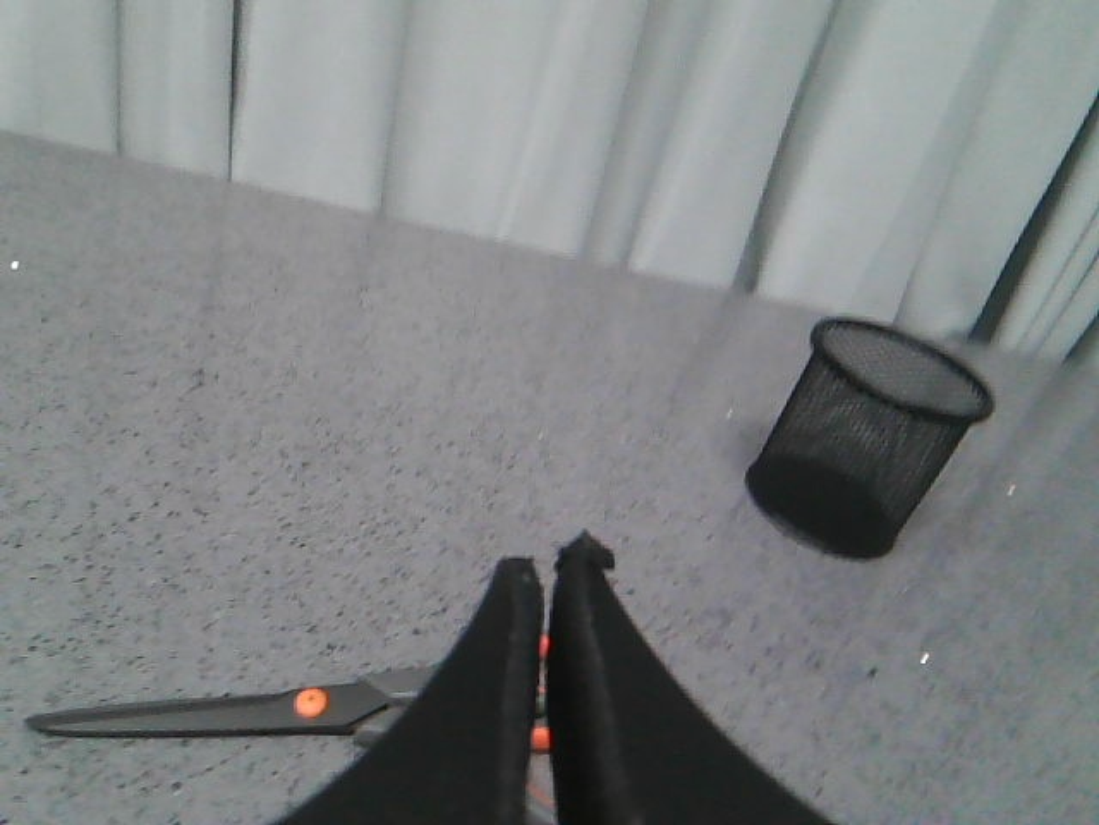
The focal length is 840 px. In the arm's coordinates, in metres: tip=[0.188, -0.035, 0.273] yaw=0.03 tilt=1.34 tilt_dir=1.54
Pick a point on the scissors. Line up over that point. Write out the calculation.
Scissors: pixel (260, 705)
Spot straight below the gripper: below the image
Offset right in the image: about -0.047 m
Offset up in the image: about 0.089 m
Image right, in the arm's axes = (cos(yaw), sin(yaw)) = (cos(0.03), sin(0.03)) = (1.000, 0.030)
Image up, in the arm's axes = (-sin(yaw), cos(yaw)) = (-0.030, 1.000)
Move = offset right * image right + offset up * image up = -0.047 * (1.000, 0.030) + 0.089 * (-0.030, 1.000) = (-0.050, 0.088) m
Target = tip + move = (0.188, -0.035) + (-0.050, 0.088) = (0.138, 0.053) m
Length of the move = sqrt((-0.050)^2 + 0.088^2) = 0.101 m
Lined up to begin with (within 0.02 m)? 0.101 >= 0.02, so no
